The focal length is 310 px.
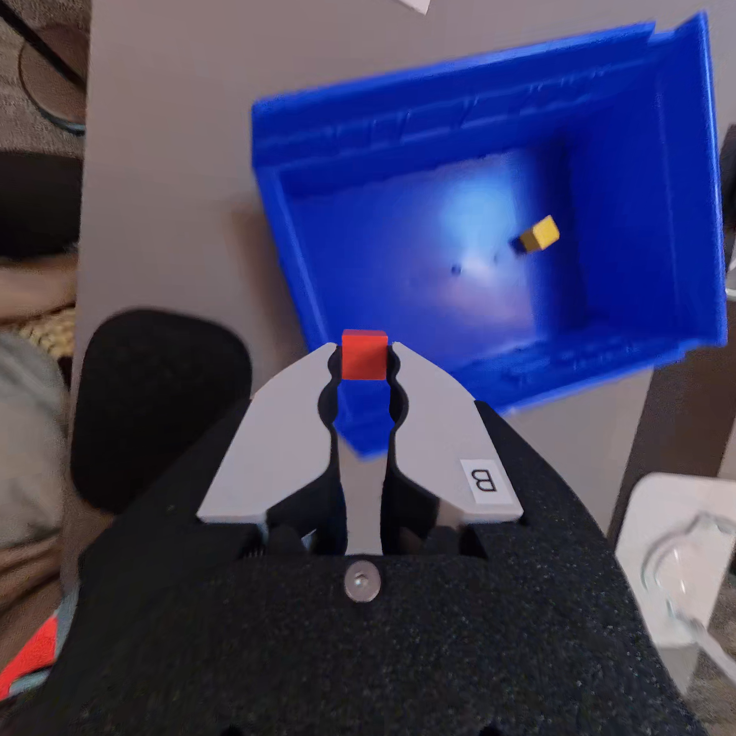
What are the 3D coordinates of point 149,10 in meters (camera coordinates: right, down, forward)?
(-0.164, -0.267, 0.231)

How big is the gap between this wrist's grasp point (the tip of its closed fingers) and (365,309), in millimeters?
146

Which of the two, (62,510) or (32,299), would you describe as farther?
(32,299)

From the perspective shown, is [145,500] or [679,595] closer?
[145,500]

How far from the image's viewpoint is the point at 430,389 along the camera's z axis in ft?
0.326

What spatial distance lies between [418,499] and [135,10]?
0.384 metres

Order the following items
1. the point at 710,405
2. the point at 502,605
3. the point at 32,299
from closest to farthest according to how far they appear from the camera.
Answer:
the point at 502,605
the point at 32,299
the point at 710,405

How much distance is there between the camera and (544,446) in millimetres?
335

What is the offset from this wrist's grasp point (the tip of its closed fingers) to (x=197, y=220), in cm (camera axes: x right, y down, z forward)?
(-14.0, -11.3, 11.2)

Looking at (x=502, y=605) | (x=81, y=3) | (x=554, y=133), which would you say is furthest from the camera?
(x=81, y=3)

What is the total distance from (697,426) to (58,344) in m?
0.727

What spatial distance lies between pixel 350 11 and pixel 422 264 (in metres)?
0.206

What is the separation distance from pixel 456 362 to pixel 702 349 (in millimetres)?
290

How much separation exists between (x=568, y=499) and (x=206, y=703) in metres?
0.071

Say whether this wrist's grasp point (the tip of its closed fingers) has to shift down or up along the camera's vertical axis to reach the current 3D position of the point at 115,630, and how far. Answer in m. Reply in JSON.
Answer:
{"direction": "down", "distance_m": 0.049}

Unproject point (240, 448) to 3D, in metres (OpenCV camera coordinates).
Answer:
(-0.032, 0.020, 0.078)

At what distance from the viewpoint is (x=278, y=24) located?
0.244 m

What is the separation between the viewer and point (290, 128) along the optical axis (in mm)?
182

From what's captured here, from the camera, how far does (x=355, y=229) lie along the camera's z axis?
0.894 feet

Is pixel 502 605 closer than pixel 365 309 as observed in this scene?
Yes

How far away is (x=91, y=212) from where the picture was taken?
24.4 centimetres

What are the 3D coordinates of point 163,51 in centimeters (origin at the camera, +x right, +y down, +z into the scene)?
(-15.7, -24.2, 23.6)

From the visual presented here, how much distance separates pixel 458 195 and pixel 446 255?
5.3 cm

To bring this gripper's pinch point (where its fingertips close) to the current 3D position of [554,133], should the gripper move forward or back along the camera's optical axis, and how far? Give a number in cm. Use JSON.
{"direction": "forward", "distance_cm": 13.0}

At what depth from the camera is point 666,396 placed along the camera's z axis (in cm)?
34.8

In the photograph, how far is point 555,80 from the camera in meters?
0.205

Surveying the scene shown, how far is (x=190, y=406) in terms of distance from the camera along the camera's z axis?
10.23 inches
